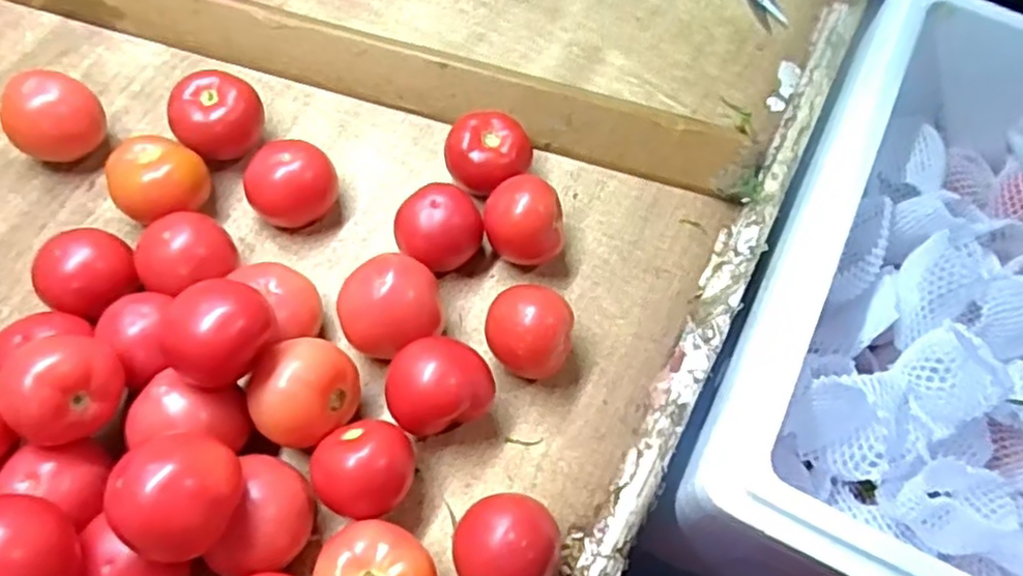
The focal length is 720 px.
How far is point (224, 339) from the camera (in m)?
0.412
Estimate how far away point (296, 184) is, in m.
0.518
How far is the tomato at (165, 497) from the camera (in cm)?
39.6
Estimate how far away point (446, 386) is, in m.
0.447
